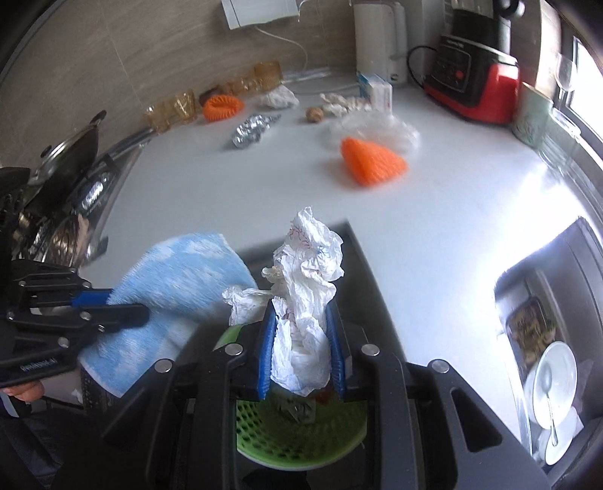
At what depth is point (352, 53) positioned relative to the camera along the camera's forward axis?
53.0 centimetres

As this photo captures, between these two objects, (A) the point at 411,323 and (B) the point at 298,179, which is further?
(B) the point at 298,179

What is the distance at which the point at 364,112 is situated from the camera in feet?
1.077

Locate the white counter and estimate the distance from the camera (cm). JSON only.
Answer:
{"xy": [263, 181], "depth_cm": 30.6}

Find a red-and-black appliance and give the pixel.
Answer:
(475,83)

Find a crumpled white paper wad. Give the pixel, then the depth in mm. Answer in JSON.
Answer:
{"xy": [307, 294], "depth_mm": 110}

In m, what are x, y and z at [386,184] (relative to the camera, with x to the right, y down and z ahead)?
(0.106, -0.079, 0.268)

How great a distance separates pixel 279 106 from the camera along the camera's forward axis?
0.441 meters

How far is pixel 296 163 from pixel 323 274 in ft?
0.805

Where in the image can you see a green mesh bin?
(301, 439)

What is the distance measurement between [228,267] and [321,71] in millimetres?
706

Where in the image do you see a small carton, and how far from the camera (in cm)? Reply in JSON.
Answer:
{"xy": [377, 92], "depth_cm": 33.7}

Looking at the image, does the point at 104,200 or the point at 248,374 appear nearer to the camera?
the point at 248,374

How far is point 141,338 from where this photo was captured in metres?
0.125

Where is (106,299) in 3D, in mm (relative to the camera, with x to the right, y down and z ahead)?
(-135, 36, 116)

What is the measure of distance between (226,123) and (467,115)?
53.7cm

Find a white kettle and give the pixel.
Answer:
[381,41]

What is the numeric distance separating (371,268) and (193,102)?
63.1cm

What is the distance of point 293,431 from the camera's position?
0.408 metres

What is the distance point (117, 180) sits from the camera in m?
0.427

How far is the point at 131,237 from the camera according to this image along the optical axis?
297 millimetres

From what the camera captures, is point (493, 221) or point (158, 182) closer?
point (493, 221)

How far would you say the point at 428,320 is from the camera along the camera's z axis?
0.565 feet
